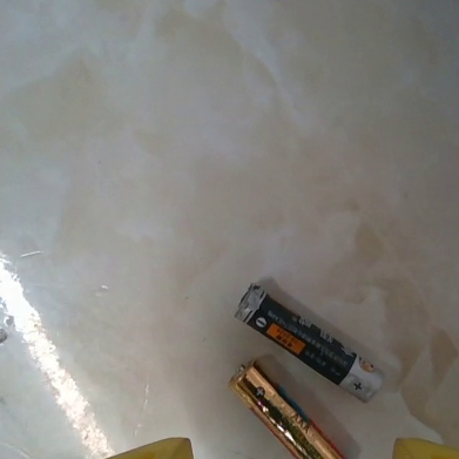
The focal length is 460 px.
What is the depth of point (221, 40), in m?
0.119
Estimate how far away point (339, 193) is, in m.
0.124
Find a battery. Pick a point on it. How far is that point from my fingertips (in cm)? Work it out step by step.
Where the fingertips would meet: at (292, 454), depth ≈ 9.3 cm
Battery: at (310, 344), depth ≈ 11.9 cm
Ahead = object depth - fingertip depth = 11.9 - 9.3 = 2.6 cm
Right of the fingertips ≈ 0.5 cm
Down from the fingertips ≈ -1.9 cm
Straight-line distance = √(ahead² + right² + down²) = √(2.6² + 0.5² + (-1.9)²) = 3.3 cm
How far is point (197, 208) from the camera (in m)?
0.122
